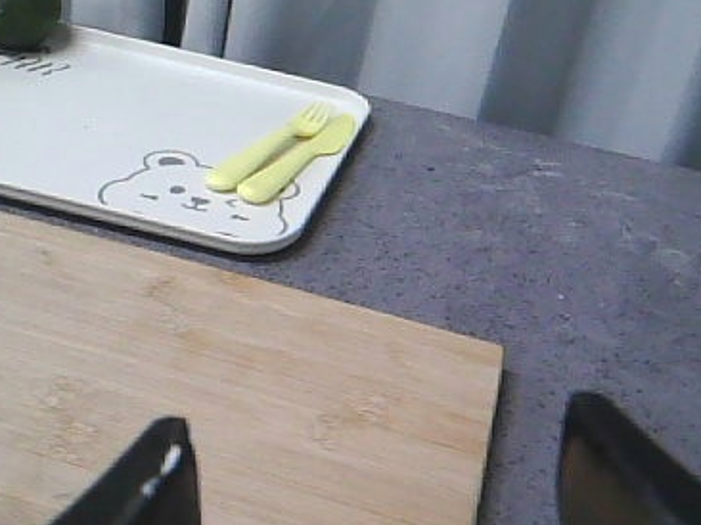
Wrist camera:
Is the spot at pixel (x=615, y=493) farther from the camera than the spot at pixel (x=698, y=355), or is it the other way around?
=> the spot at pixel (x=698, y=355)
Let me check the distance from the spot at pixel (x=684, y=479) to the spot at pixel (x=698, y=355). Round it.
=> 46 cm
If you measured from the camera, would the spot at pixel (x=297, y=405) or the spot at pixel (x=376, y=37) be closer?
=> the spot at pixel (x=297, y=405)
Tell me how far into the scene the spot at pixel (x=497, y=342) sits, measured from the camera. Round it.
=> 51 cm
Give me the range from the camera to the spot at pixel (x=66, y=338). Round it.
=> 43 cm
